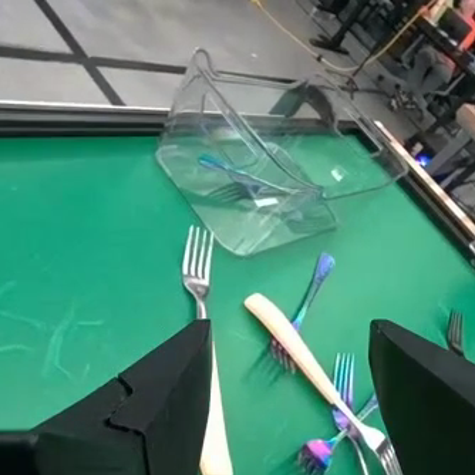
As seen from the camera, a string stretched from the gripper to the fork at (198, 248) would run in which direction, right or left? left
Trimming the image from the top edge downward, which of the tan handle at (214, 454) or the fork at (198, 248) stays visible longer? the tan handle
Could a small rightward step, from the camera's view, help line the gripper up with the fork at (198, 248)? no
